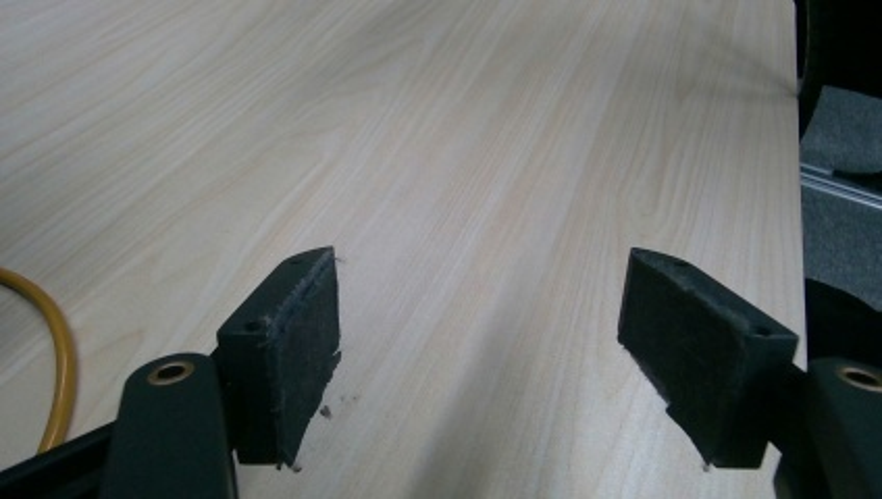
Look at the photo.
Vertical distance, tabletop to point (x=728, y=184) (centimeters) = 0.0
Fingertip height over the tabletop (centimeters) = 6.6
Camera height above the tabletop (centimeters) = 16.1
